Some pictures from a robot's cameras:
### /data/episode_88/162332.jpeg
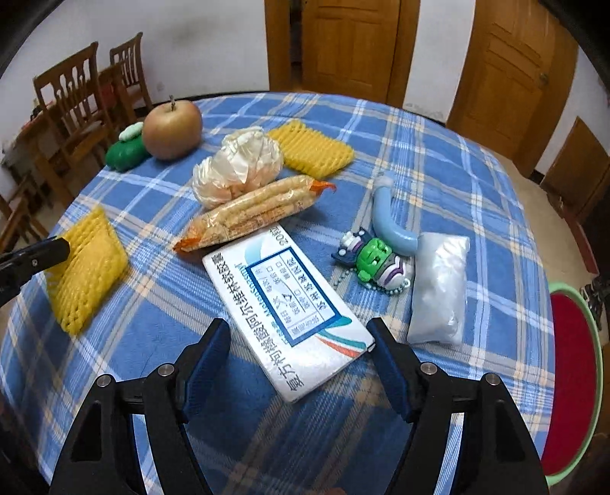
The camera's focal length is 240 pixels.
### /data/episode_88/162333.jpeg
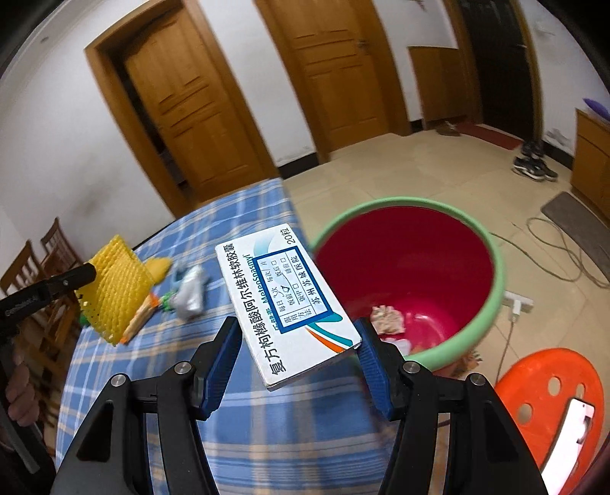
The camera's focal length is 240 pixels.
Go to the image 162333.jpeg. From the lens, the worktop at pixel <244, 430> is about 147 mm away.
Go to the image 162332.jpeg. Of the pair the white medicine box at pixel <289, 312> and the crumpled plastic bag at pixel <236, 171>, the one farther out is the crumpled plastic bag.
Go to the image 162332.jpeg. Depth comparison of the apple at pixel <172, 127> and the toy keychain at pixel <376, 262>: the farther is the apple.
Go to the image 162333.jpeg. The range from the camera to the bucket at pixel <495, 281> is 155 mm.
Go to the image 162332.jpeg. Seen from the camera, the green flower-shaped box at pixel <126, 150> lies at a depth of 199 mm.
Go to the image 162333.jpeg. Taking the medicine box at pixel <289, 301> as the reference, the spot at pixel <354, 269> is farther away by 261 mm.
